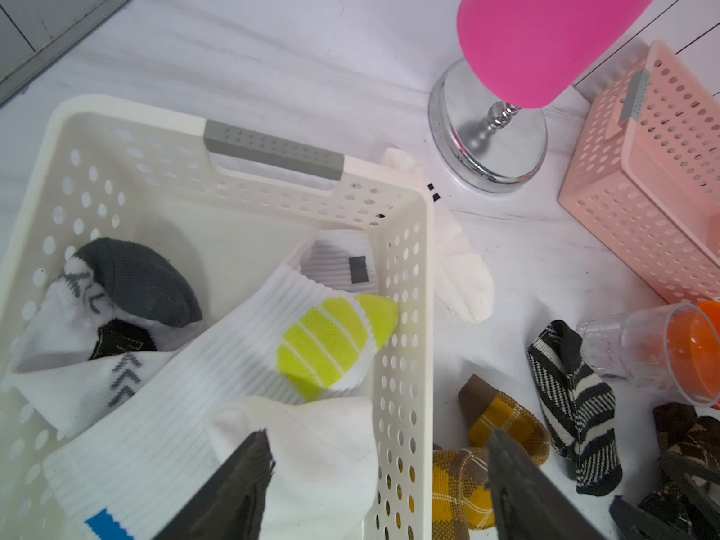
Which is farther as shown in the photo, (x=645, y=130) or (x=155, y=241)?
(x=645, y=130)

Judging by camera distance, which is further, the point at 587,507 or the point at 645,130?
the point at 645,130

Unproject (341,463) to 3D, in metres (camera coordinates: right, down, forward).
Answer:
(-0.010, 0.097, 0.162)

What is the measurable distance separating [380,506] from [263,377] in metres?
0.125

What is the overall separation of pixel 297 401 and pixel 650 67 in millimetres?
483

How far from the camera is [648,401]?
0.352 meters

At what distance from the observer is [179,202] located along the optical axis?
0.734 ft

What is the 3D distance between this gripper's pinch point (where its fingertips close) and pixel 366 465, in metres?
0.089

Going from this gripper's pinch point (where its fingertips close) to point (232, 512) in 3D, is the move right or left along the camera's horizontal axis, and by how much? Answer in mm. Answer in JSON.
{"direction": "left", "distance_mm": 33}

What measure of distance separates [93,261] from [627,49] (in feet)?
1.957

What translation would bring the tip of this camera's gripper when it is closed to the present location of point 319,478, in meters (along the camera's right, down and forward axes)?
(-0.023, 0.049, 0.061)

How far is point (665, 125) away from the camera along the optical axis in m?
0.403

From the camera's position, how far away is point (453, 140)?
0.986ft

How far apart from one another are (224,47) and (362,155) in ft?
0.469

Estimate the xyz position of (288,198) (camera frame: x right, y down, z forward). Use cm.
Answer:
(-5.1, -4.8, 21.9)

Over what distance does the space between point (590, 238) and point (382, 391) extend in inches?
12.68

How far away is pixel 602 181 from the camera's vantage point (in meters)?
0.306

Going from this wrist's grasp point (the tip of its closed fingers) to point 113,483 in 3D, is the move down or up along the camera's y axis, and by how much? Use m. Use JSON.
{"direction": "down", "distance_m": 0.044}

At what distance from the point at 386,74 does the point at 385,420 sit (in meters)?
0.303

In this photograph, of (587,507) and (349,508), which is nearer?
(349,508)

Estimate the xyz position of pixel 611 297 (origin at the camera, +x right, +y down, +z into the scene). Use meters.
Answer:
(0.304, 0.031, 0.360)

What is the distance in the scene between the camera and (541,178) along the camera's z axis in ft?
1.170

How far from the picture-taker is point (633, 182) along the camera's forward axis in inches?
11.32

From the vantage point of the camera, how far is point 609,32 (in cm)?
15.0

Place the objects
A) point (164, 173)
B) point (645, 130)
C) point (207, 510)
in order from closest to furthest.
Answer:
1. point (207, 510)
2. point (164, 173)
3. point (645, 130)

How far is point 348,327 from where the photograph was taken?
176 mm

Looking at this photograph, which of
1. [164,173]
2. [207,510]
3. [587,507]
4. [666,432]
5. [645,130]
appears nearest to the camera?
[207,510]
